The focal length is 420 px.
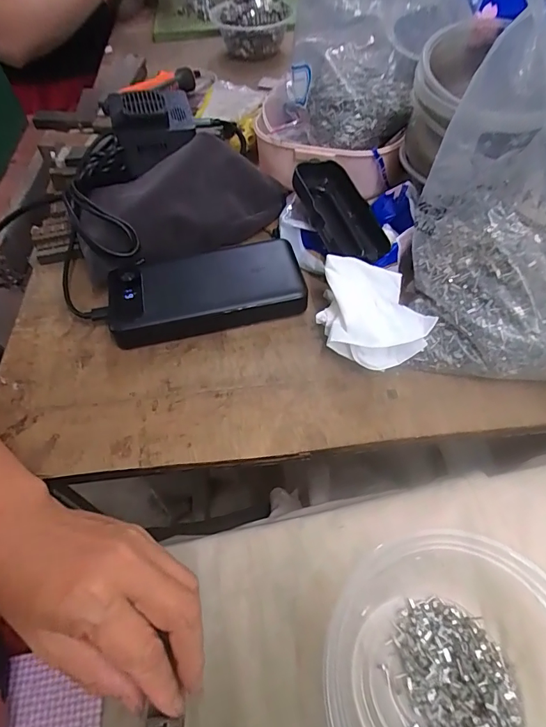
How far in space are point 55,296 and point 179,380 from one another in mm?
150

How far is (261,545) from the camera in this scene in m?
0.276

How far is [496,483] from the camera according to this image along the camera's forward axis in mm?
298

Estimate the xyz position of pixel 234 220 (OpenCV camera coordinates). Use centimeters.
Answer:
(-3.5, -13.1, 38.9)

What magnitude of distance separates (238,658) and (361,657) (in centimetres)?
7.0

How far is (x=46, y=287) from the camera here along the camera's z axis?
381mm

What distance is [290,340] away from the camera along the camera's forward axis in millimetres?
337

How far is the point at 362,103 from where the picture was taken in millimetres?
382

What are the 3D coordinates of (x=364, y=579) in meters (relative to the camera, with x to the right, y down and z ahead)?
(0.057, 0.134, 0.262)

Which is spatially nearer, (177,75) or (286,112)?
(286,112)

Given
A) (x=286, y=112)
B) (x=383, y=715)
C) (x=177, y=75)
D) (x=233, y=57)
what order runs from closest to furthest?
(x=383, y=715), (x=286, y=112), (x=177, y=75), (x=233, y=57)

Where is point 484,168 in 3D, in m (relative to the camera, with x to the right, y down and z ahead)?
(0.147, -0.135, 0.293)

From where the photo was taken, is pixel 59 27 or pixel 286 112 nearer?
pixel 286 112

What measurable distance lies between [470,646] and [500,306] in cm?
20.8

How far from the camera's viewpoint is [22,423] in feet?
0.989

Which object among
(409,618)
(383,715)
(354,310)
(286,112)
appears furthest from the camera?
(286,112)

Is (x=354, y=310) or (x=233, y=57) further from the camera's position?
(x=233, y=57)

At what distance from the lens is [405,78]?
390mm

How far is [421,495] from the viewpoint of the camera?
0.297 meters

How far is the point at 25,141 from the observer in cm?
62.1

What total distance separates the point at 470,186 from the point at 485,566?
0.257 meters

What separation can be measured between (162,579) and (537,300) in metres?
0.282

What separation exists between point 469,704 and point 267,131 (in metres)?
0.462
